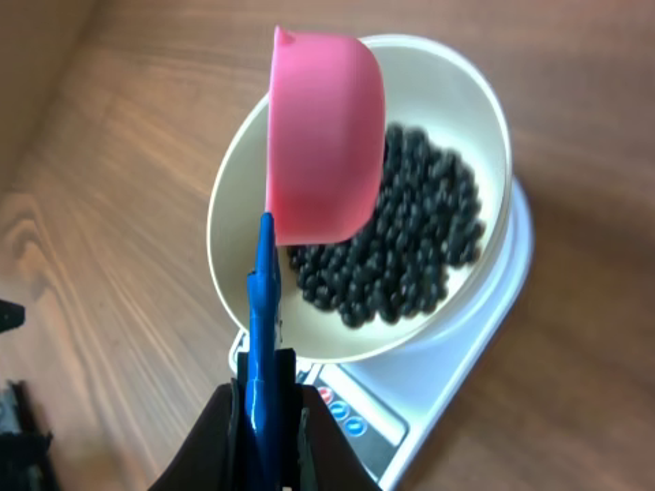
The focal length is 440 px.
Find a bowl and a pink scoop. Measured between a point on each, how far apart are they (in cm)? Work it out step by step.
Bowl: pixel (440, 93), depth ≈ 22.4 cm
Pink scoop: pixel (326, 123), depth ≈ 13.4 cm
Gap across the image ≈ 8.0 cm
Depth gap = 22.4 - 13.4 = 9.0 cm
Straight-line distance = √(gap across the image² + depth gap²) = √(8.0² + 9.0²) = 12.0 cm
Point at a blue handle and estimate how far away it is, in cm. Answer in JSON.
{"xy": [264, 280], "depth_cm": 9.5}
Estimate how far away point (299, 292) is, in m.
0.283
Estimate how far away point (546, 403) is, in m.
0.226
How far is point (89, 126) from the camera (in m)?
0.675
